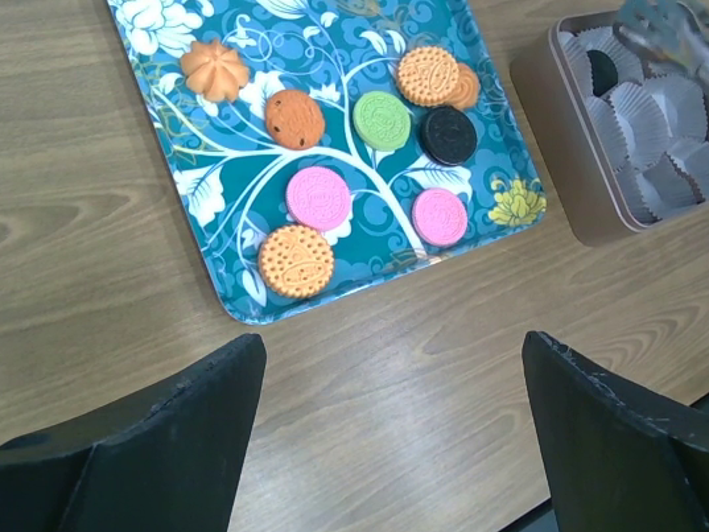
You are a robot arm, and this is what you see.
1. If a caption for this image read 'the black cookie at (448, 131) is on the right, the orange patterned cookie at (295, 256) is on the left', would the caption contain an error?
no
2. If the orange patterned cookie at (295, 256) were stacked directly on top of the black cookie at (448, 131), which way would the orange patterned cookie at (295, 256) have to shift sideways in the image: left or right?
right
